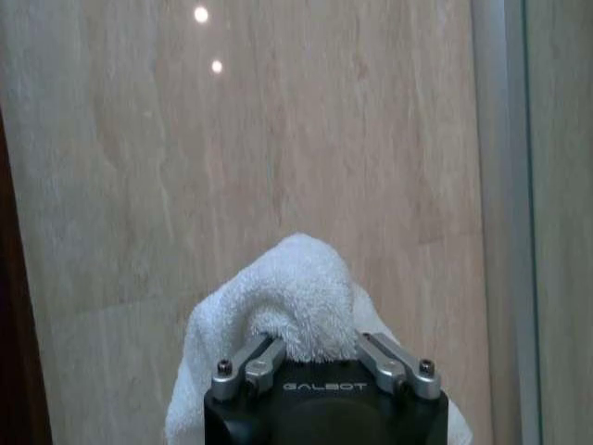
> is the towel at (288, 314) nearer to camera compared to the spot at pixel (160, 30)
Yes.
> From where the camera stands, is the spot at pixel (548, 368) or the spot at pixel (346, 206) closer? Answer in a sentence.
Of the spot at pixel (548, 368) and the spot at pixel (346, 206), the shallower in depth is the spot at pixel (346, 206).
> Any idea how far the towel at (288, 314) is from the spot at pixel (526, 119)? Measure in metres. Roughly is fine. Answer in a sentence.
The estimated distance from the spot at pixel (526, 119) to the towel at (288, 314) is 0.32 m.
> Can you tell if the spot at pixel (526, 119) is more than 0.1 m away from the camera?
Yes.
> Tell me the distance from the viewpoint to the spot at pixel (247, 82). Measure in metres. Roughly is fine. Answer in a sentence.
The scene depth at the spot at pixel (247, 82) is 0.30 m.
> Compute the depth of the spot at pixel (79, 294) in camera coordinates. Measure in metres. Roughly is fine. Answer in a sentence.
The scene depth at the spot at pixel (79, 294) is 0.29 m.
> Give an estimate of the distance between the spot at pixel (79, 294) and the spot at pixel (160, 30). Measure in metres. Roughly is fine. Answer in a sentence.
A straight line from the spot at pixel (79, 294) to the spot at pixel (160, 30) would be 0.21 m long.
